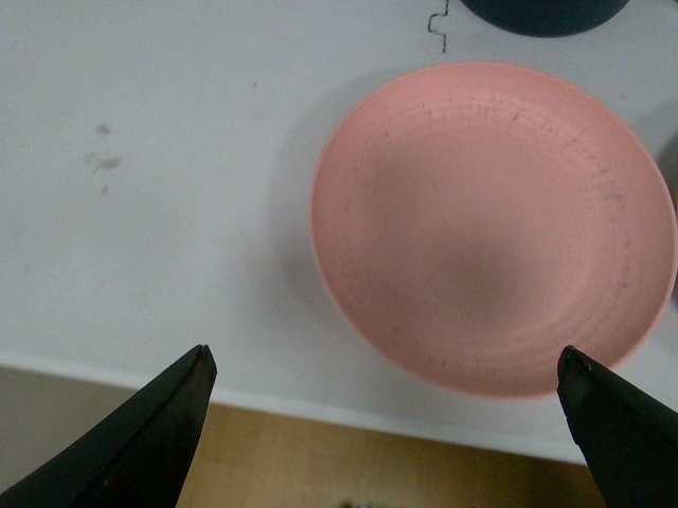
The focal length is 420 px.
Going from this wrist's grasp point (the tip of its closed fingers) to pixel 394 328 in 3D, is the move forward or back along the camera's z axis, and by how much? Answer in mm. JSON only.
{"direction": "forward", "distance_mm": 159}

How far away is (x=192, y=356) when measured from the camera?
0.09 metres

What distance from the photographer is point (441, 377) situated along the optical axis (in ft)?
0.80

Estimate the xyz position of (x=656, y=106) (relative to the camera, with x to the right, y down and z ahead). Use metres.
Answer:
(0.239, -0.116, 0.315)

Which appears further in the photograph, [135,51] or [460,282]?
[135,51]

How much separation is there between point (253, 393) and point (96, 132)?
23.2 centimetres

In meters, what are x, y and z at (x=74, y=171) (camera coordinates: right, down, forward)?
(-0.195, -0.065, 0.310)

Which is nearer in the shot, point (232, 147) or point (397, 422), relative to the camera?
point (397, 422)

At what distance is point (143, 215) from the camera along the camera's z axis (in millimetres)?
297

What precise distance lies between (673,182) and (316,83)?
269mm

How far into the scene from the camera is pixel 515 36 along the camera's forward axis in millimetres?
339

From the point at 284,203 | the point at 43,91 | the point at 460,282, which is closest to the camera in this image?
the point at 460,282

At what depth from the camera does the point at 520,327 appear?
0.27 metres

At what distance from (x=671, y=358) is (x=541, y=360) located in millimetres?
85

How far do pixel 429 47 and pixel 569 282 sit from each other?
21.0 centimetres

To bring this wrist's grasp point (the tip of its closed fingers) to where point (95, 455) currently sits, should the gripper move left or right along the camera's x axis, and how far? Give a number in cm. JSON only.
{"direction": "left", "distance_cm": 4.7}

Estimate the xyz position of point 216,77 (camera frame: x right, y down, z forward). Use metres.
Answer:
(-0.097, -0.145, 0.334)

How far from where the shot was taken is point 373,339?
0.25 meters

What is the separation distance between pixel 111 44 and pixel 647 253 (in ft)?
1.40

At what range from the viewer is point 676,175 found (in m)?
0.30

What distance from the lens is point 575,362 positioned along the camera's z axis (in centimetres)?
9.3

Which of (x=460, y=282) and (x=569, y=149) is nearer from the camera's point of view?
(x=460, y=282)

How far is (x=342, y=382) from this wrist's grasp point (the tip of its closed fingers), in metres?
0.17

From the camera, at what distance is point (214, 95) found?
328 millimetres

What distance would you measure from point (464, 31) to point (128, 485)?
378 mm

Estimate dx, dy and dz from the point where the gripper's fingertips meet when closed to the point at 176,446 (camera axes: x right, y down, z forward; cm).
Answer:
(-4.1, 1.6, -1.8)

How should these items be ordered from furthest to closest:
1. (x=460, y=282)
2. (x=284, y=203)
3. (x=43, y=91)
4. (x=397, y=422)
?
(x=43, y=91), (x=284, y=203), (x=460, y=282), (x=397, y=422)
